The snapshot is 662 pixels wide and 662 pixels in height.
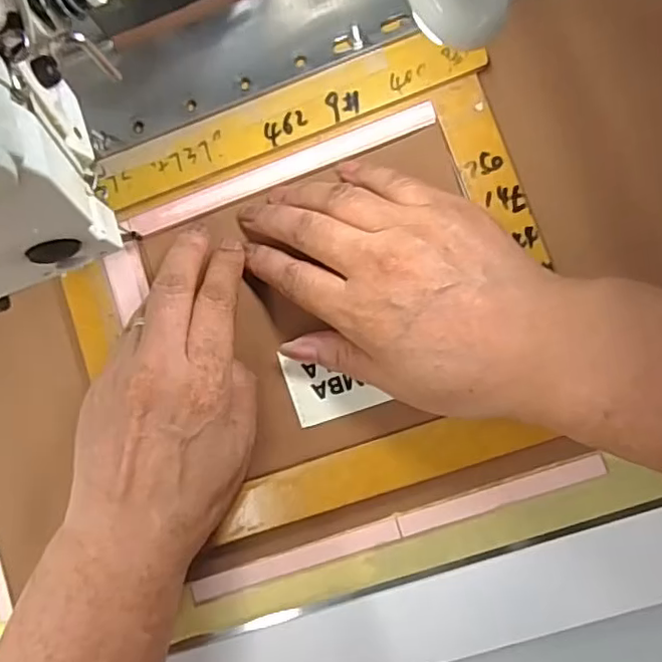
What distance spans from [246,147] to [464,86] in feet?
0.370

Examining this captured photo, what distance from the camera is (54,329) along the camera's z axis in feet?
1.049

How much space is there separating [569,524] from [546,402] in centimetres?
8.8

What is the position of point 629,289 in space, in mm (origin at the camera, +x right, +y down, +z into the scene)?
(114, -16, 228)

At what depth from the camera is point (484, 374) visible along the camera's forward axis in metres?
0.238

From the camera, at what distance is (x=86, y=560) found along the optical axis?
0.798ft

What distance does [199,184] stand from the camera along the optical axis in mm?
305

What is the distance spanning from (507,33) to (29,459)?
329mm

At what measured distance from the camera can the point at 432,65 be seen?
0.290 m

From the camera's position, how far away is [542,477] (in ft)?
0.932

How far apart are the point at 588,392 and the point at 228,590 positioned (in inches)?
7.86

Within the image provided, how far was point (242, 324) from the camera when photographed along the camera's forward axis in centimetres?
30.1

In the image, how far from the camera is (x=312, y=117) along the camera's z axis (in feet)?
0.974

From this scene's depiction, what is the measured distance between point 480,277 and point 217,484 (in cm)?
14.6

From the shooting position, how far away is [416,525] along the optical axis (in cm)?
28.8

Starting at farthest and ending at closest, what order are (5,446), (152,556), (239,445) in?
(5,446) → (239,445) → (152,556)

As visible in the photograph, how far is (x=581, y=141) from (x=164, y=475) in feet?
0.824

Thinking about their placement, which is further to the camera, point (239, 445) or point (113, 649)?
point (239, 445)

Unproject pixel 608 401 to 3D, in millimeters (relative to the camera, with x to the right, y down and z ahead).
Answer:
(102, 26, 218)

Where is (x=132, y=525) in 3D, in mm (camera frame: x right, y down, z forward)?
(-84, 82, 248)

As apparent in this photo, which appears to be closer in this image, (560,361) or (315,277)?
(560,361)

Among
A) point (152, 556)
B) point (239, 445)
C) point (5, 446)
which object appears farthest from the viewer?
point (5, 446)

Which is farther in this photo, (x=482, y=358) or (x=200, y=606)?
(x=200, y=606)
